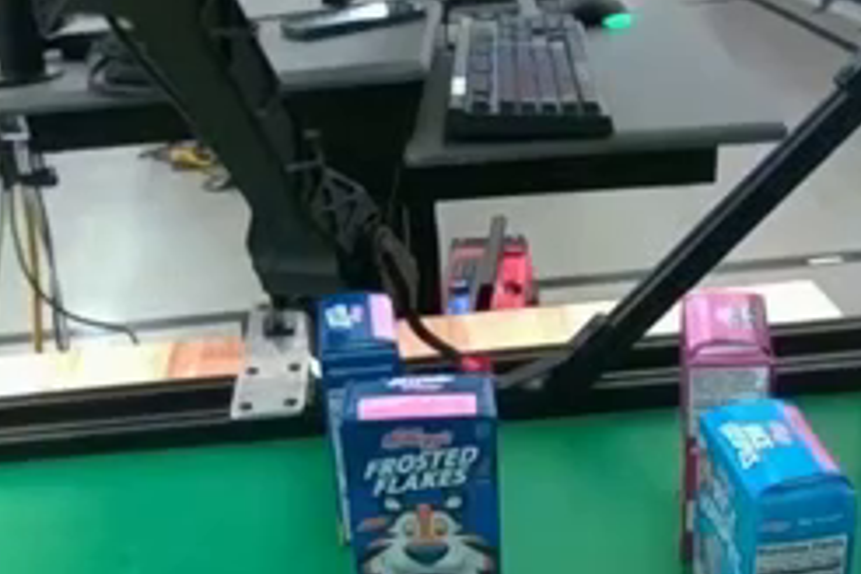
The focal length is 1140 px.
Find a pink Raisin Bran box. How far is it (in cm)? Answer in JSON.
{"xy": [722, 313], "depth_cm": 56.0}
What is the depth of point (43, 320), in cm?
152.1
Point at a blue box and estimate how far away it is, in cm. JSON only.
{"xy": [414, 418], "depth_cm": 51.9}
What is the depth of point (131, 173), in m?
4.040
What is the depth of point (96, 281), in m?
3.196
